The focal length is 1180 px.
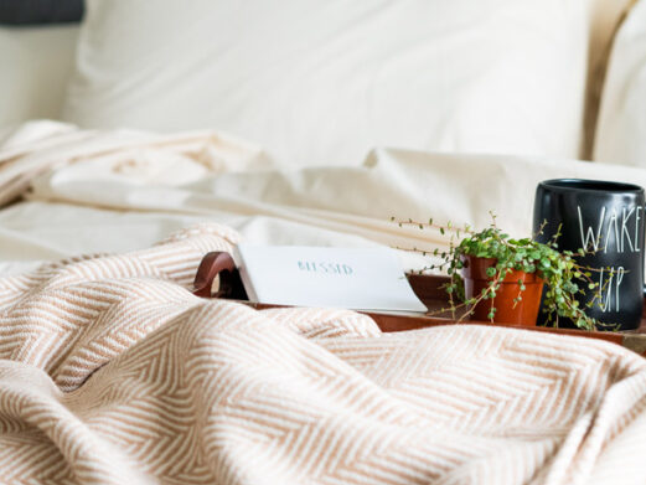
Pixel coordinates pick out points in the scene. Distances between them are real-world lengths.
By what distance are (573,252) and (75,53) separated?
1.54m

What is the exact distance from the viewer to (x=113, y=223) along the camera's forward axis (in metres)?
1.43

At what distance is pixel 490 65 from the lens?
5.98ft

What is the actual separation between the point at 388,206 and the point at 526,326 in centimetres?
48

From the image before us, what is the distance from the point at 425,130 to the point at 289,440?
46.7 inches

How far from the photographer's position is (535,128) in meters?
1.80

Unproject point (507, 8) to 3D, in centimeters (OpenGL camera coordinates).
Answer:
(29, 37, -188)

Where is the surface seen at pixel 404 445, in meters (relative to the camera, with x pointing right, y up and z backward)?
(0.04, -0.11, -0.62)

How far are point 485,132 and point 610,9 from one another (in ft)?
1.28

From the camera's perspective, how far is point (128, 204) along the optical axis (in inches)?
59.4

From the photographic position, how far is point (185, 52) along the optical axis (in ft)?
6.42

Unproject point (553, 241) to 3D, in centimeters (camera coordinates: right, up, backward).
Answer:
(19, 0, -95)

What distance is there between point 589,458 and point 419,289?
506 millimetres

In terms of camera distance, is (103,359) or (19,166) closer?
(103,359)

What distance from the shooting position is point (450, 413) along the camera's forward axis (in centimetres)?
69

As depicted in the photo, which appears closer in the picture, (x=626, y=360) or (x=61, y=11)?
(x=626, y=360)

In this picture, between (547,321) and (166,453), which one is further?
(547,321)

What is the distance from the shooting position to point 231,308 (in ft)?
2.39

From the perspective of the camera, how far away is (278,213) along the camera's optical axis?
4.64 ft

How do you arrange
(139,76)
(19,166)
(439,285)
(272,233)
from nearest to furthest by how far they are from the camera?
1. (439,285)
2. (272,233)
3. (19,166)
4. (139,76)

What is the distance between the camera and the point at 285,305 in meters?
1.00

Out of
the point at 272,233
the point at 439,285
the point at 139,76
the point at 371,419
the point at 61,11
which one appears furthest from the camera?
the point at 61,11

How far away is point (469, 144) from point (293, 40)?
35 centimetres
